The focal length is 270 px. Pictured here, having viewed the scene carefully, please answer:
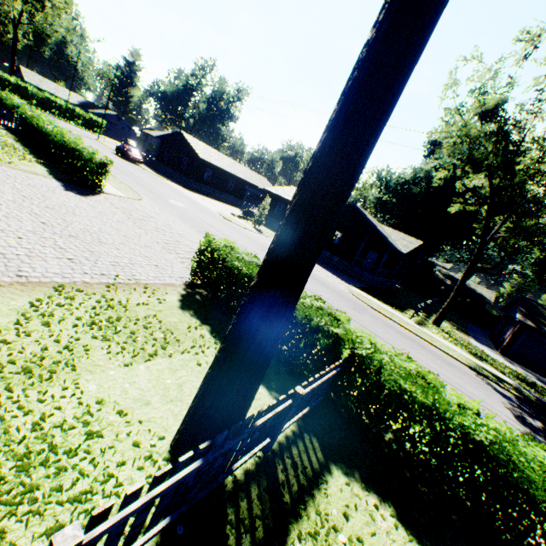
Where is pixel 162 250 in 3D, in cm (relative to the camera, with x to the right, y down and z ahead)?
(-444, -91, 1097)

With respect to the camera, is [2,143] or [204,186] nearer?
[2,143]

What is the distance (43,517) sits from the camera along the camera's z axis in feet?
8.74

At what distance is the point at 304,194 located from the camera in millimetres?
2861

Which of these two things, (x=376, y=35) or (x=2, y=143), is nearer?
(x=376, y=35)

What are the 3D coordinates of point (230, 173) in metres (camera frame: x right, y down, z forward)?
(-6.82, -16.05, 44.09)

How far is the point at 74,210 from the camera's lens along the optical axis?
10742 millimetres

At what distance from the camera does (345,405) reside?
5.91 m

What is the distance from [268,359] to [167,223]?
13.5m

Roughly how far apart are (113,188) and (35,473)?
676 inches

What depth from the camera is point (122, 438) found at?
3598 millimetres

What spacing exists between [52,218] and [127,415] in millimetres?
8283

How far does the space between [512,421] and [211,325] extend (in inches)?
487

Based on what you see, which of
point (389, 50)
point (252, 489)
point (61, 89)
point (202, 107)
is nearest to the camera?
point (389, 50)

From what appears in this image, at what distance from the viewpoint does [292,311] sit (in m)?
3.41

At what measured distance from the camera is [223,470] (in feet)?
11.5

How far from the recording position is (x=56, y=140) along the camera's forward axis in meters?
16.3

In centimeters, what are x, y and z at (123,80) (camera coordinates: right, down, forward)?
(-4202, -5400, 7662)

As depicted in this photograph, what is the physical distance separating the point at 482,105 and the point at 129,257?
2369cm

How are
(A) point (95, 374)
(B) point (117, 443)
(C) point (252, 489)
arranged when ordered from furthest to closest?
(A) point (95, 374), (C) point (252, 489), (B) point (117, 443)

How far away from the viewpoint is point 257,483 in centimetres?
394

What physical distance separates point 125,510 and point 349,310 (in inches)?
565
